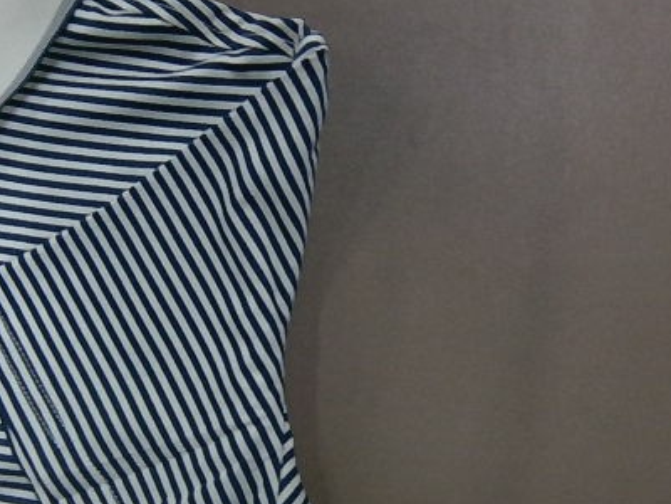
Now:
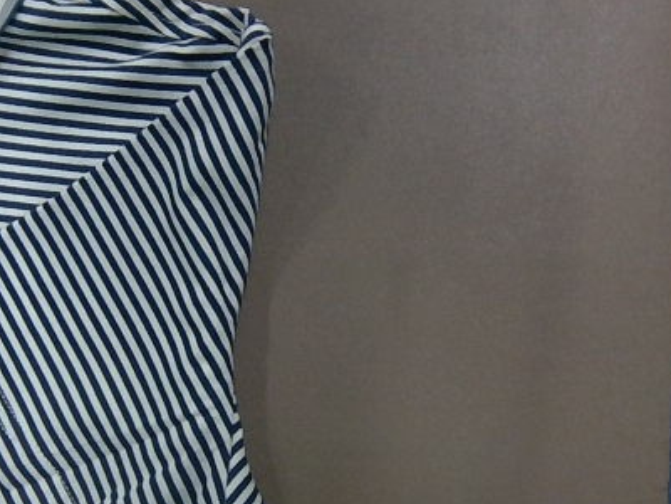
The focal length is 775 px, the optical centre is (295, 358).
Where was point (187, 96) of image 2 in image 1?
[240, 106]
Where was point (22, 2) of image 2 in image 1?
[73, 12]
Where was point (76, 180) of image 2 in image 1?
[126, 190]
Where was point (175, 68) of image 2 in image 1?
[227, 78]
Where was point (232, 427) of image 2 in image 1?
[283, 436]
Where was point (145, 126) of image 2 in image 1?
[197, 136]
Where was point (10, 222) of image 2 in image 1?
[60, 232]
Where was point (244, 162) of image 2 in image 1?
[297, 171]
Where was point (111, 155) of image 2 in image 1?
[162, 165]
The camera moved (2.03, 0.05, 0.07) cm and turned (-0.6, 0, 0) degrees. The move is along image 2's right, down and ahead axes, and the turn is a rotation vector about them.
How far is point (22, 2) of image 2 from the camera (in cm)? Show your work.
In image 1: (73, 12)
Lens distortion: small
With the camera's turn undone = (73, 12) rotated by (0.6, 0, 0) degrees = (72, 2)
Disparity in x = 72 - 22 = 50 px
Pixels from centre = 72 - 295 = -223 px
Depth = (focal length × move right - pixels from centre × move ahead) / disparity = (775 × 2.03 - (-223) × 0.07) / 50 = (1573.25 - (-15.61)) / 50 = 1588.86 / 50 = 31.8 cm
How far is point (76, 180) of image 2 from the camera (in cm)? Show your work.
In image 1: (126, 190)
Lens distortion: small
With the camera's turn undone = (126, 190) rotated by (0.6, 0, 0) degrees = (126, 181)
Disparity in x = 126 - 76 = 50 px
Pixels from centre = 126 - 295 = -169 px
Depth = (focal length × move right - pixels from centre × move ahead) / disparity = (775 × 2.03 - (-169) × 0.07) / 50 = (1573.25 - (-11.83)) / 50 = 1585.08 / 50 = 31.7 cm
